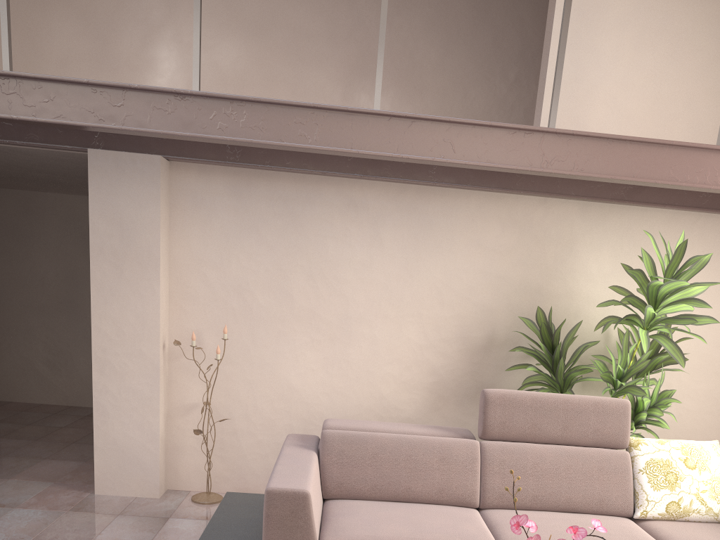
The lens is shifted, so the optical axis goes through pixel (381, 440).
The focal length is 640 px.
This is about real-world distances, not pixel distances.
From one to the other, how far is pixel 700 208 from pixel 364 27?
10.4 feet

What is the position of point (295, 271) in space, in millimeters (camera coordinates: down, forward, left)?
(-1043, 3928, 530)

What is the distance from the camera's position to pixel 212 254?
3.88 m

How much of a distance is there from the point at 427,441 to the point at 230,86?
3.92 m

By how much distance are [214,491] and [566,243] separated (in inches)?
109

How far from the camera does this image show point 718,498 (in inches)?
126

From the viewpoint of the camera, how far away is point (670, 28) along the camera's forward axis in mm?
3802

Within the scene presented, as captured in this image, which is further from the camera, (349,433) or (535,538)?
(349,433)

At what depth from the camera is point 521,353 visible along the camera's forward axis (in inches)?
162

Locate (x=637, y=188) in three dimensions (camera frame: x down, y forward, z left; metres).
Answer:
(-1.54, 3.90, -1.56)

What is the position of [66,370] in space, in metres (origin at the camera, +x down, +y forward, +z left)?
(-0.70, 6.35, 3.14)

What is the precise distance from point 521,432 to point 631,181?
138cm

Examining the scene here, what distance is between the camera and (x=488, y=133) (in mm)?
3138

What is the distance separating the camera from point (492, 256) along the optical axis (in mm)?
3965

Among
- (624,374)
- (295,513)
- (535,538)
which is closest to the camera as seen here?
(535,538)

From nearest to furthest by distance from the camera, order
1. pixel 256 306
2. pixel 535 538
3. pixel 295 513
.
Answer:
pixel 535 538 < pixel 295 513 < pixel 256 306

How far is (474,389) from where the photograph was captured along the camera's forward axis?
4.15 meters

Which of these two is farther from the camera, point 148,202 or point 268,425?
point 268,425

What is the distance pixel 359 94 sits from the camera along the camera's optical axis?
17.6ft

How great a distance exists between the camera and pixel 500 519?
300cm

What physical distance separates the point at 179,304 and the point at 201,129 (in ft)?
3.79

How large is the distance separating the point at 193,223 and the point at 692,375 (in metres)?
3.33

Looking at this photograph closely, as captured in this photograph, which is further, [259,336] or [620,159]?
[259,336]
